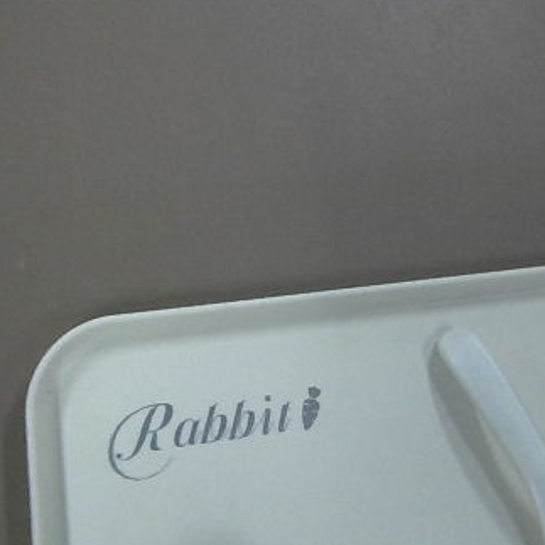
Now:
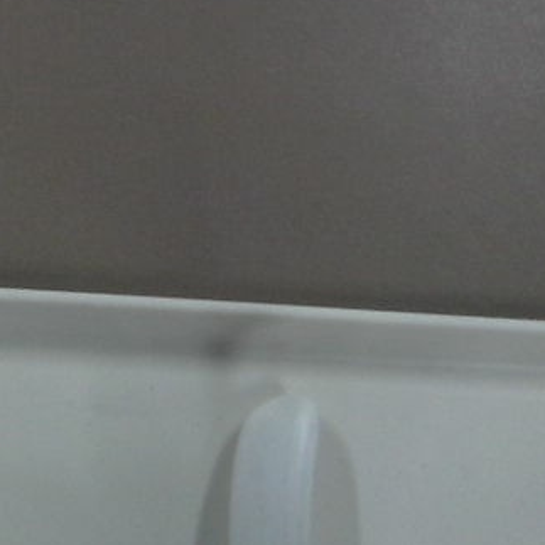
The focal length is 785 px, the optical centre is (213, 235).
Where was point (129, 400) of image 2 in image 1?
[416, 333]
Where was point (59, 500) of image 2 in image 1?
[397, 388]
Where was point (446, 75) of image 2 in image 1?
[531, 128]
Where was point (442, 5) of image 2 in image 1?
[521, 87]
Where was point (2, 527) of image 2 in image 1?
[374, 405]
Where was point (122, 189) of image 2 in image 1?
[383, 223]
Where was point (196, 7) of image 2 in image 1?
[393, 112]
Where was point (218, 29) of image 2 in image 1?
[407, 123]
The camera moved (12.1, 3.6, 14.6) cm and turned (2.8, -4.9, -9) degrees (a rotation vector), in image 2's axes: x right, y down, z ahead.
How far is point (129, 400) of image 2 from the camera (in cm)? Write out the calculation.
Match in image 1: (416, 333)
Lens distortion: small
Without the rotation = (416, 333) rotated by (-2.8, 4.9, 9) degrees = (469, 412)
Disparity in x = 469 - 129 = 340 px
Pixels from centre = 469 - 213 = 256 px
Depth = (focal length * move right - pixels from centre * move ahead) / disparity = (785 * 12.1 - 256 * 14.6) / 340 = (9498.5 - 3737.6) / 340 = 5760.9 / 340 = 16.9 cm
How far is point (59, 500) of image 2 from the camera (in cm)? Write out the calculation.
Match in image 1: (397, 388)
Lens distortion: small
Without the rotation = (397, 388) rotated by (-2.8, 4.9, 9) degrees = (441, 465)
Disparity in x = 441 - 59 = 382 px
Pixels from centre = 441 - 213 = 228 px
Depth = (focal length * move right - pixels from centre * move ahead) / disparity = (785 * 12.1 - 228 * 14.6) / 382 = (9498.5 - 3328.8) / 382 = 6169.7 / 382 = 16.2 cm
